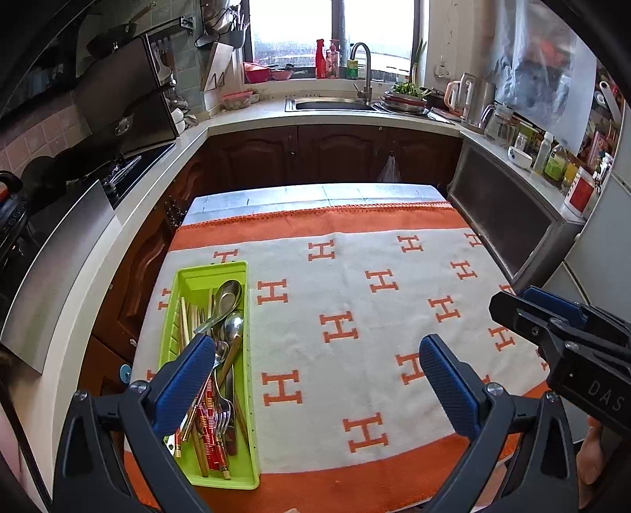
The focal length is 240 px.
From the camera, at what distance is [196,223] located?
48.5 centimetres

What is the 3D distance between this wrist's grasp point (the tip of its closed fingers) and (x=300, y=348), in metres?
0.189

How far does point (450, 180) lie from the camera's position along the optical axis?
3.314 ft

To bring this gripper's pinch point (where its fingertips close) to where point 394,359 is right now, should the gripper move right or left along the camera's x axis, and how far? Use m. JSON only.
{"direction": "right", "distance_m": 0.105}

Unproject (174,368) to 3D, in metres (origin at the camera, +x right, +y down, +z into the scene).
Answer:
(-0.055, 0.040, 0.078)

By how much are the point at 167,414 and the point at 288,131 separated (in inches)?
37.23

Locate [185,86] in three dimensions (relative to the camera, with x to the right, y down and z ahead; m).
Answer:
(-0.556, -0.786, 0.717)

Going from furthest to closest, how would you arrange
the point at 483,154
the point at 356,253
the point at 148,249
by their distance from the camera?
1. the point at 483,154
2. the point at 148,249
3. the point at 356,253

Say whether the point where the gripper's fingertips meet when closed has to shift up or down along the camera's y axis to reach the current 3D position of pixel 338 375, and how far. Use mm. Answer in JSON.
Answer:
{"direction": "down", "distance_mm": 98}

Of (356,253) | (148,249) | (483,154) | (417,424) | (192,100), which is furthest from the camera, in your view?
(192,100)

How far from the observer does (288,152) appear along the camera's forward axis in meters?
0.879

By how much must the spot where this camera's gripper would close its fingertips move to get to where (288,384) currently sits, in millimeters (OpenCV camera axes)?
(-32, 107, 141)

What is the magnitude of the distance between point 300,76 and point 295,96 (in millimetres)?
152

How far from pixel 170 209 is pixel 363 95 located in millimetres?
1124

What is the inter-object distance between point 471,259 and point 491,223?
53.6 cm

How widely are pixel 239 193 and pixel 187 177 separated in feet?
0.813

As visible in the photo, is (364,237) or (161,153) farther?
(161,153)

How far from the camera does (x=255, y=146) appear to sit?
0.842 metres

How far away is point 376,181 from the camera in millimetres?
1008

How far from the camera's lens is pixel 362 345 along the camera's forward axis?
0.307 meters

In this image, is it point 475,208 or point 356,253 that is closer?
point 356,253

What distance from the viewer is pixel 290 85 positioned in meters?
1.085

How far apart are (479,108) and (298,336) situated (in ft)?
4.093

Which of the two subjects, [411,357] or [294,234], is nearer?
[411,357]

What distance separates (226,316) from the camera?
323mm

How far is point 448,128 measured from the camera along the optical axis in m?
0.810

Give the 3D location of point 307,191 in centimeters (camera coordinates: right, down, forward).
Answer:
(-1.7, -18.6, 57.0)
